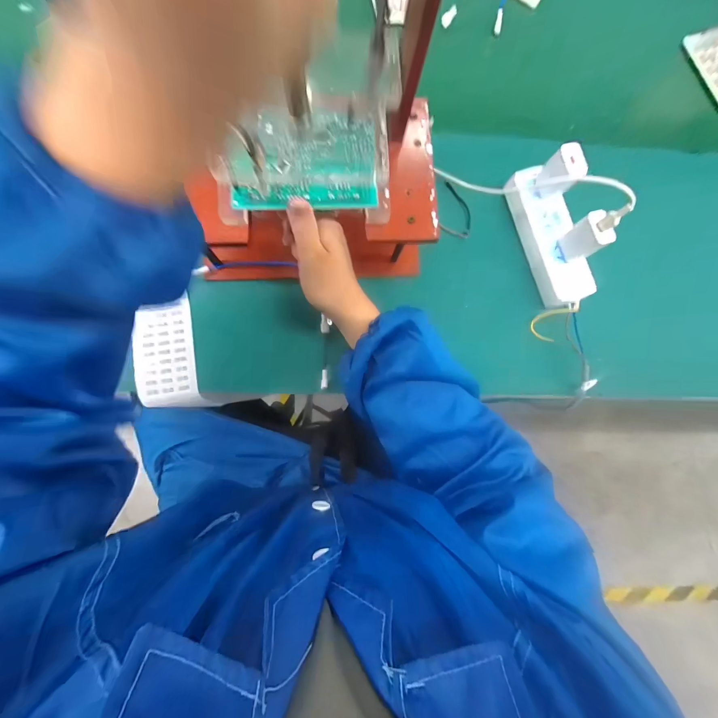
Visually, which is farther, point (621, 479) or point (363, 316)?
point (621, 479)

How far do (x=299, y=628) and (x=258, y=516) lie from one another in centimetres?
13.8

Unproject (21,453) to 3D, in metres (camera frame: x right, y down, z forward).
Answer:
(-0.186, 0.052, 0.178)

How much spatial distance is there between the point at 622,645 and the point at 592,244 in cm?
35.4

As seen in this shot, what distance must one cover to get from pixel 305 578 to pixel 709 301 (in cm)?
66.9

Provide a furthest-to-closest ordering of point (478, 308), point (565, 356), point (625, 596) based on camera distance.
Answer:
point (625, 596) → point (478, 308) → point (565, 356)

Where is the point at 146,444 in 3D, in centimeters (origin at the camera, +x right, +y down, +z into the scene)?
(-31.2, 12.6, 47.2)

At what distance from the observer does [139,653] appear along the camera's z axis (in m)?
0.132

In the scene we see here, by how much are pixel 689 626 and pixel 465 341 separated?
1423 mm

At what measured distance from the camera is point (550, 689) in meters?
0.172

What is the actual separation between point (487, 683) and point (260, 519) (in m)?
0.204

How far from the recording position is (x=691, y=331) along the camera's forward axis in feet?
1.615

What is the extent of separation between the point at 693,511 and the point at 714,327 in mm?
1077

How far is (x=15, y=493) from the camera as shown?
176 millimetres

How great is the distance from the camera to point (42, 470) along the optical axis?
0.612 feet

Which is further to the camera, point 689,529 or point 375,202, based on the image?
point 689,529

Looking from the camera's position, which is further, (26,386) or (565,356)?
(565,356)

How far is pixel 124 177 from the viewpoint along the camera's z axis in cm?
13.5

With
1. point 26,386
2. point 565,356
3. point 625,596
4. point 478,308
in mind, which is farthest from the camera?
point 625,596

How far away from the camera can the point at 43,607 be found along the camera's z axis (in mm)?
158

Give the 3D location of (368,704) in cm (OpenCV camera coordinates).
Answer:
(0.5, 16.3, 15.2)

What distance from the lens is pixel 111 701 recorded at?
12.0 cm

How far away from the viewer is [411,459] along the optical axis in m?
0.342
